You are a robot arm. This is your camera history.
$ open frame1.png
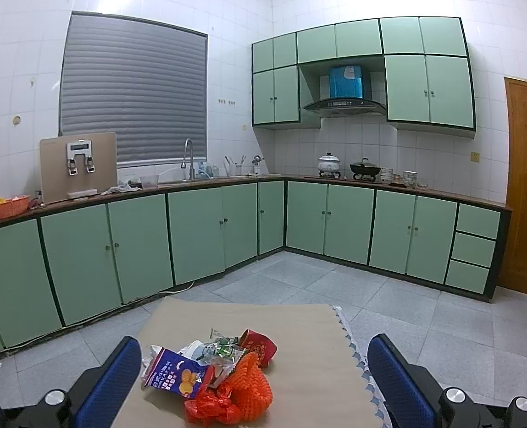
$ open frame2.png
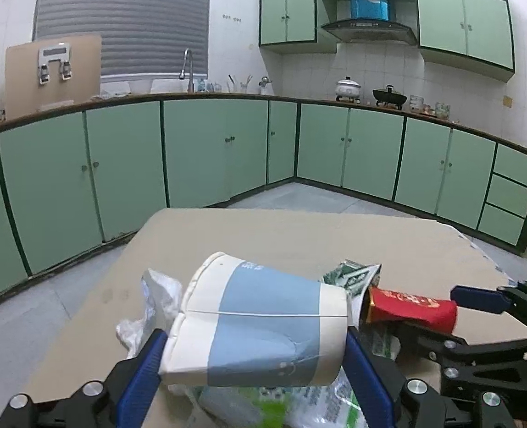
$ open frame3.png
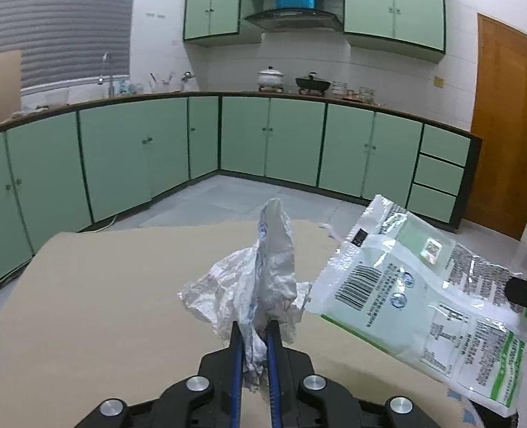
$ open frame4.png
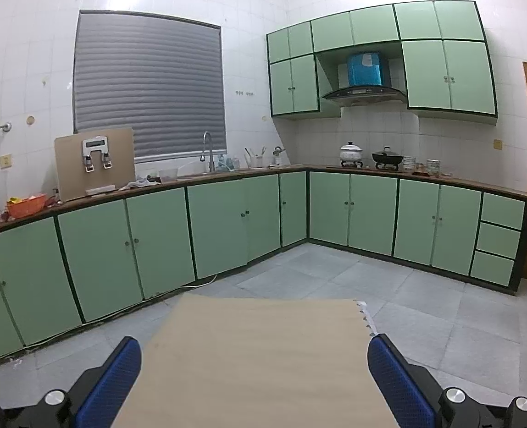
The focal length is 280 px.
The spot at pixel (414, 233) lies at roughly 207 centimetres from the camera.
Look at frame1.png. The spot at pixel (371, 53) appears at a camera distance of 211 centimetres.
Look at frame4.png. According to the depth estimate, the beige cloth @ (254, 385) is 46 centimetres from the camera.
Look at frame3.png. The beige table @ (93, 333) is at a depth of 25 centimetres.
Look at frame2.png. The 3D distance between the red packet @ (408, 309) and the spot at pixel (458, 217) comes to 205 centimetres.
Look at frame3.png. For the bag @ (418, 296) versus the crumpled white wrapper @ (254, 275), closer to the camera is the crumpled white wrapper.
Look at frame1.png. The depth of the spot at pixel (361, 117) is 271 centimetres.
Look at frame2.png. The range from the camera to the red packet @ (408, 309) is 18 centimetres.
